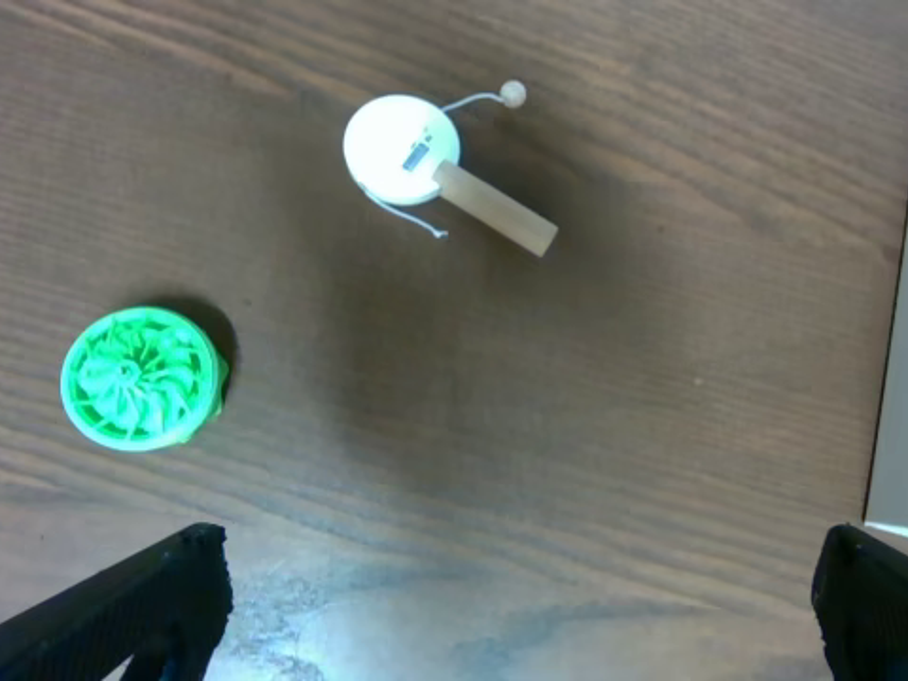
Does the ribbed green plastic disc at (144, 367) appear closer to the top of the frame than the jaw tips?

yes

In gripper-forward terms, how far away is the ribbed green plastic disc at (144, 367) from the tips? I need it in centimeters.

~12.1 cm

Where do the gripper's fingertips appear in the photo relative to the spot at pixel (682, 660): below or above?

above

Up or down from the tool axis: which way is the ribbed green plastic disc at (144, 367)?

down

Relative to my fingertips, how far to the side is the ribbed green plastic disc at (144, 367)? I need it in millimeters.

left by 132 mm

